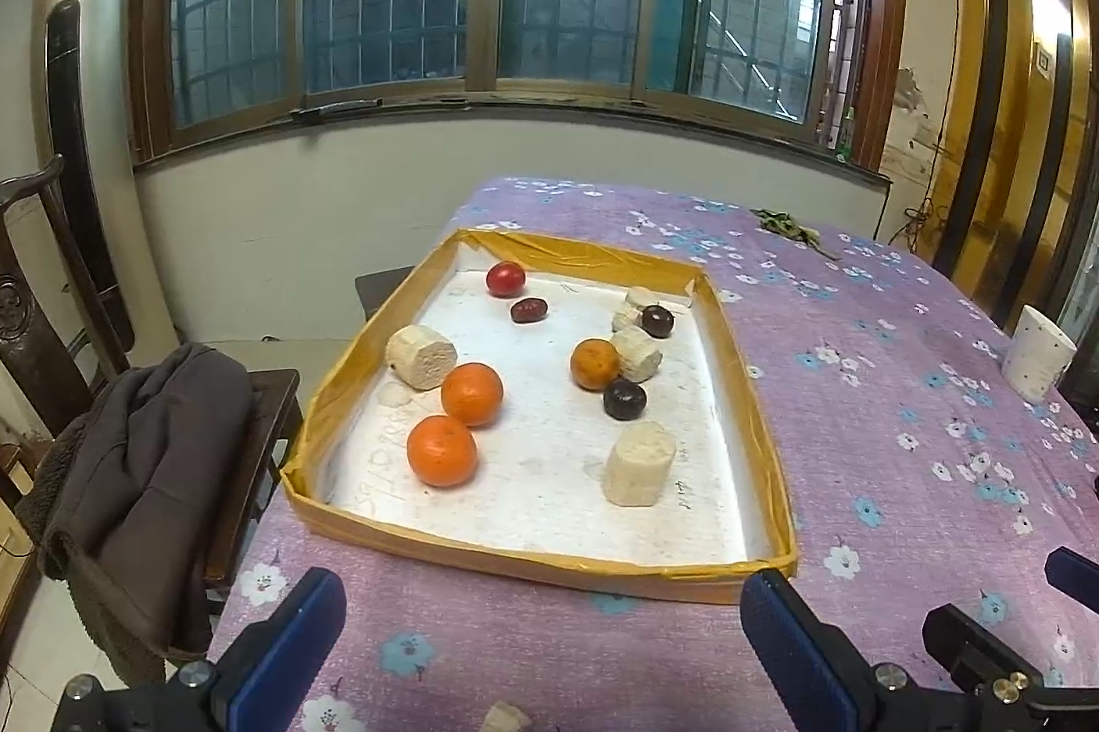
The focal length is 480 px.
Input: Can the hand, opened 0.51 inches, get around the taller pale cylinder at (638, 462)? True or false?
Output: false
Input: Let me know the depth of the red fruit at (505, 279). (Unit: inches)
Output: 14.8 inches
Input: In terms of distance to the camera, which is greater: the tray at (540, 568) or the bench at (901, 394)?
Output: the bench
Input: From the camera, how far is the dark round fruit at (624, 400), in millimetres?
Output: 280 millimetres
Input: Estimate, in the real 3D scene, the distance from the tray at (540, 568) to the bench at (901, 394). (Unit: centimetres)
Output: 37.6 centimetres
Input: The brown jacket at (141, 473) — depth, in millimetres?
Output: 461 millimetres
